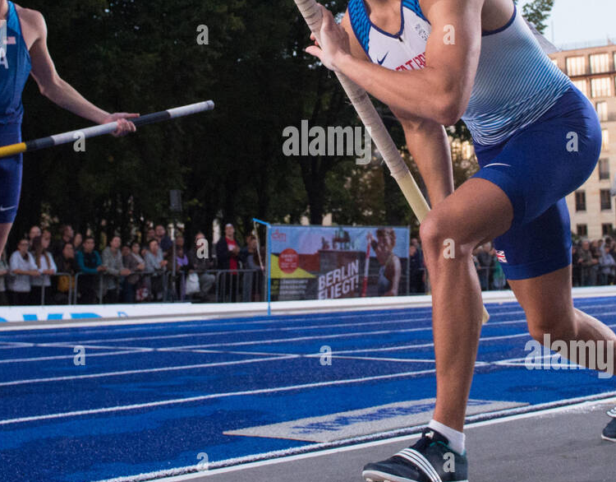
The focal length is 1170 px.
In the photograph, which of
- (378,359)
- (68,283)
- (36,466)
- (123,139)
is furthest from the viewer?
(123,139)

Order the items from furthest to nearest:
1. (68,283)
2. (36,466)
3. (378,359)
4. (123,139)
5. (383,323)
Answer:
(123,139) > (68,283) > (383,323) > (378,359) > (36,466)

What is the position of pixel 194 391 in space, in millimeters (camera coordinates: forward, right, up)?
(7419, -713, -943)

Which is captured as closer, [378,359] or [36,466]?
[36,466]

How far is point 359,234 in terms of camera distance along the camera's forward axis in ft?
73.4

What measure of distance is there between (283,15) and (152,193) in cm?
684

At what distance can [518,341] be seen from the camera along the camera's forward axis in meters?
11.3

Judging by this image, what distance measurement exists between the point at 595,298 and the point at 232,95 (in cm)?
1315

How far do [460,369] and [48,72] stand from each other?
436 cm

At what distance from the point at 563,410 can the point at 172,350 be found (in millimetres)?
5876

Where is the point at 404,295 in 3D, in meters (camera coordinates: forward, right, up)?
(23.37, 1.92, -1.08)

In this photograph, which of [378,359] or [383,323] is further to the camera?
[383,323]

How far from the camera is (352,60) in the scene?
12.8 ft

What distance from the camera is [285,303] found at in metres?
20.4

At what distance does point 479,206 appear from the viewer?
3852 millimetres

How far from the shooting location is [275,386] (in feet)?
24.9

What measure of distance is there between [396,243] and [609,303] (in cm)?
435

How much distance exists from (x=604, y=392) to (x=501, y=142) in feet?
9.66

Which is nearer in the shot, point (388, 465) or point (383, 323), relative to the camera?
point (388, 465)

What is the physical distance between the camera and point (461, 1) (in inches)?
148

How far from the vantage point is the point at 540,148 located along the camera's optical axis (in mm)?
4109

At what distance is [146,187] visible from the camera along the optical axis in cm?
2793

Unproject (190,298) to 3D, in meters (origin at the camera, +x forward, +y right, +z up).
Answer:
(21.95, -2.19, -1.07)
